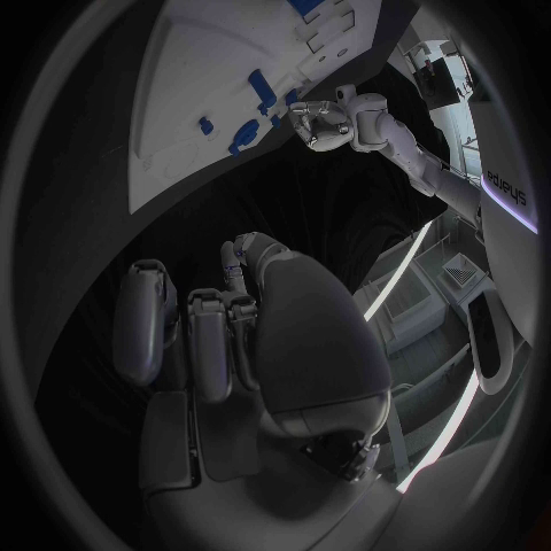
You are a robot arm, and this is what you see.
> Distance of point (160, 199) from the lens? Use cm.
approx. 25.4 cm
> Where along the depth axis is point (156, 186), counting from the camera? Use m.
approx. 0.192 m
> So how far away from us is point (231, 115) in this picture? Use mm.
approx. 182 mm
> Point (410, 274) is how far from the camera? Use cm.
approx. 186.5 cm
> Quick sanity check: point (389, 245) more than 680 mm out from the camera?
yes
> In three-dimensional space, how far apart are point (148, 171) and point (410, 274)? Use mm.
approx. 2921 mm
